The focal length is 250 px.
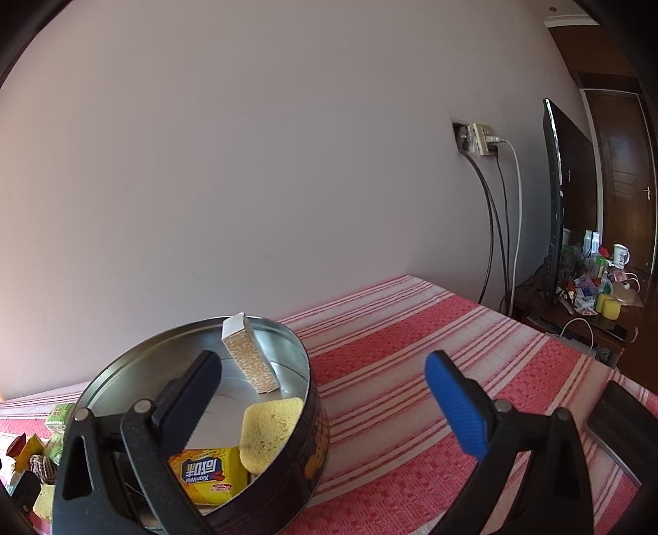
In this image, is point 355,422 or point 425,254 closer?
point 355,422

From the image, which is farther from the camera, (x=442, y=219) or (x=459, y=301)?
(x=442, y=219)

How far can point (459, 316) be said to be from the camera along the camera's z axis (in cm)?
28.8

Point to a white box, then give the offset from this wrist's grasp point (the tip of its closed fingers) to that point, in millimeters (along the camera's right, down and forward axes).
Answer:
[249, 358], offset (-66, 33, 84)

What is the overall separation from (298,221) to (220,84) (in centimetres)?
24.4

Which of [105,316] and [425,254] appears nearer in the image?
[105,316]

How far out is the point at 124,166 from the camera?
242 millimetres

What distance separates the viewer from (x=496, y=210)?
50.6 cm

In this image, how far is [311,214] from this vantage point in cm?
36.1

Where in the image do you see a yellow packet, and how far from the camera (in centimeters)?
(208, 473), 12.3 centimeters

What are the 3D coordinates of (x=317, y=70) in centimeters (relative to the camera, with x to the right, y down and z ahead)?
(-0.6, -33.1, 29.5)

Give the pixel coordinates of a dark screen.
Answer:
[568, 198]

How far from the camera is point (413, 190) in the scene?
41.2cm

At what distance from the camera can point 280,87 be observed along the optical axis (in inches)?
11.29

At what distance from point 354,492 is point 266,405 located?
0.322ft

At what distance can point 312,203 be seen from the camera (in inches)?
14.06

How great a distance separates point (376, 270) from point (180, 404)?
39.1 cm

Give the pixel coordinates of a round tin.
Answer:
[306,405]

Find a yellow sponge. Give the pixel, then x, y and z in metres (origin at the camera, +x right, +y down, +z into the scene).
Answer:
[267,428], at (-0.040, 0.109, 0.161)

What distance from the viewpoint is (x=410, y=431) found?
0.539 ft

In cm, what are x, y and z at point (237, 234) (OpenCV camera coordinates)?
(-11.7, -6.5, 33.1)

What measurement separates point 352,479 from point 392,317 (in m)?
0.23

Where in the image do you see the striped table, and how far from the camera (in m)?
(411, 329), 0.291 m
